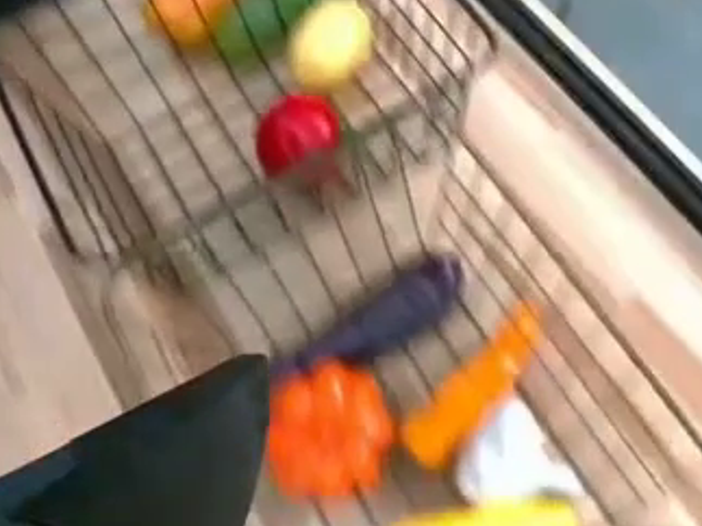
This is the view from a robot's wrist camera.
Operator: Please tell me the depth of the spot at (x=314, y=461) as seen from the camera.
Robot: 0.411 m
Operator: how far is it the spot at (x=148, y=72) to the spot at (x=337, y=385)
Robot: 0.357 m
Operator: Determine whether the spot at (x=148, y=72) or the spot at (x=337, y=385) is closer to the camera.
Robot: the spot at (x=337, y=385)
